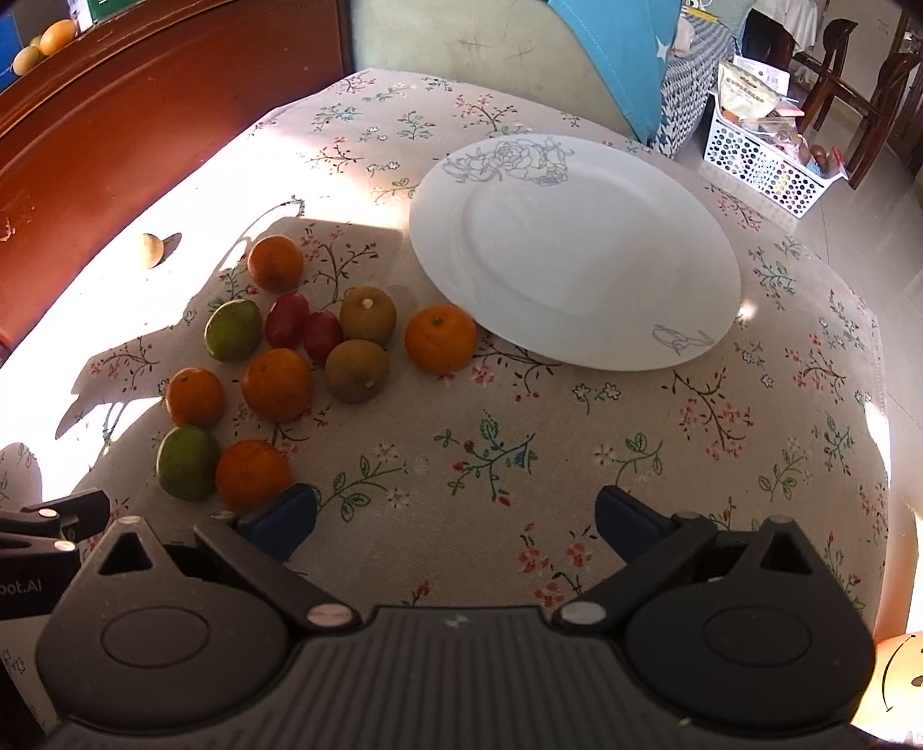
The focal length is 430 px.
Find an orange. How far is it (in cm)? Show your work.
Position in the image: (440, 337)
Opposite edges: (405, 345), (476, 333)
Span in pixels = √((476 − 405)² + (345 − 333)²) = 72 px
Real span ≈ 3.2 cm
Depth = focal length × real span / span in pixels = 430 × 3.2 / 72 = 19.1 cm
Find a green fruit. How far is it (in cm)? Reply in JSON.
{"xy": [187, 457], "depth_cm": 15.2}
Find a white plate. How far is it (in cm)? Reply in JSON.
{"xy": [569, 246], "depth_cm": 23.9}
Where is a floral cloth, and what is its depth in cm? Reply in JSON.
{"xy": [460, 485], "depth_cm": 17.3}
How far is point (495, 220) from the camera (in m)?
0.246
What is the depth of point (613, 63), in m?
0.257
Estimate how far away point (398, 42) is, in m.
0.337
